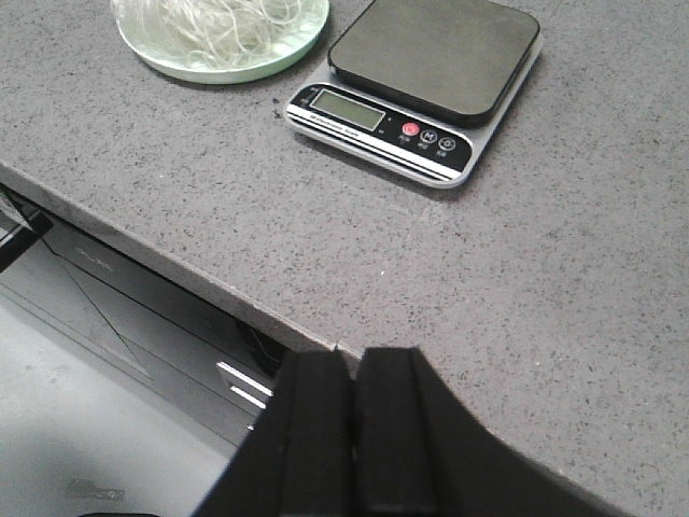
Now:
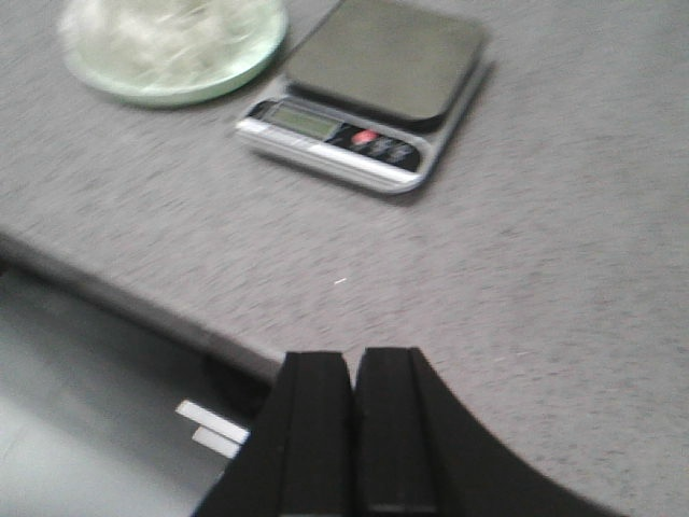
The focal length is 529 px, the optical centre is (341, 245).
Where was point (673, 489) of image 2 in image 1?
out of view
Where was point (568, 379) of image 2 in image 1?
[605, 386]
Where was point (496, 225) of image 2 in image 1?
[540, 226]
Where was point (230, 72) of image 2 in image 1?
[274, 55]
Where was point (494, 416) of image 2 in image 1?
[530, 417]
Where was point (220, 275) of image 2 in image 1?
[265, 259]
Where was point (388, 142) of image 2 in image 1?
[431, 137]
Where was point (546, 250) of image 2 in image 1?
[589, 255]
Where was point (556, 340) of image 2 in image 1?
[594, 347]
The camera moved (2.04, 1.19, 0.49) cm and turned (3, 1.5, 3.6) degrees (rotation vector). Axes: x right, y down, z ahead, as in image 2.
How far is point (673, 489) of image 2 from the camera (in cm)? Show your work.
Same point in image 1: out of view, so can't triangulate
Depth by eye ≈ 26.2 cm
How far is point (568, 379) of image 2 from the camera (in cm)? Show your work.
Same point in image 1: (605, 386)
Lens distortion: small
With the camera's turn undone = (605, 386) rotated by (-3, -1.5, -3.6) degrees = (601, 397)
Shift in x = 601 - 568 = 33 px
Pixels from centre = 601 - 341 = 260 px
Depth = (focal length × move right - pixels from centre × move ahead) / shift = (529 × 2.04 - 260 × 0.49) / 33 = (1079.16 - 127.4) / 33 = 951.76 / 33 = 28.8 cm
